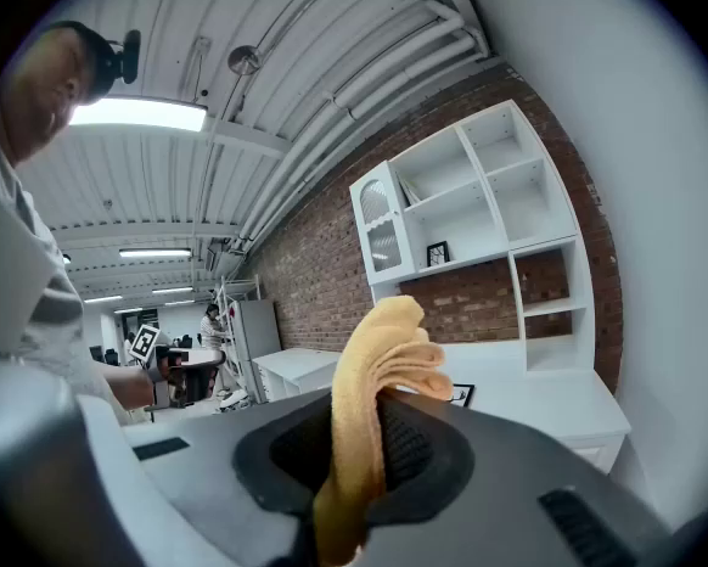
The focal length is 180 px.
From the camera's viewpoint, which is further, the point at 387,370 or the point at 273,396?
the point at 273,396

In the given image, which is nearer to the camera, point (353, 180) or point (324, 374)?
point (324, 374)

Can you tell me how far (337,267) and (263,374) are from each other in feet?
4.634

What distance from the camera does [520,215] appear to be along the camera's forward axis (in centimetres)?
68.8

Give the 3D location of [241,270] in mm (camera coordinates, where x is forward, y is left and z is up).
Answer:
(4019, 2681, 331)

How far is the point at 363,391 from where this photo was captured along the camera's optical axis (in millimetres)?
81

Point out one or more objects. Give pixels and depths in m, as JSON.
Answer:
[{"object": "cloth", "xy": [367, 415], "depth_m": 0.076}]

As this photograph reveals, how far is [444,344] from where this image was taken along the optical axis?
3.258 ft

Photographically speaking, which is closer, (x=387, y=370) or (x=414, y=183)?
(x=387, y=370)

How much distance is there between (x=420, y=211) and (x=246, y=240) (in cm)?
284.0

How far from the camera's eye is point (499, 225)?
599mm

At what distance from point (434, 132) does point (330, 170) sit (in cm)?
109.1

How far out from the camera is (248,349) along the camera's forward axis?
217.5 cm

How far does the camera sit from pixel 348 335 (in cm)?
164.6

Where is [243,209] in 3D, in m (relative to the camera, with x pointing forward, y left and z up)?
(2.560, 1.719, 1.167)

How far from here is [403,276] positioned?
91.9cm

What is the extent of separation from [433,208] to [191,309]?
17.139 ft

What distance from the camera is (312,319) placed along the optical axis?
6.671 feet
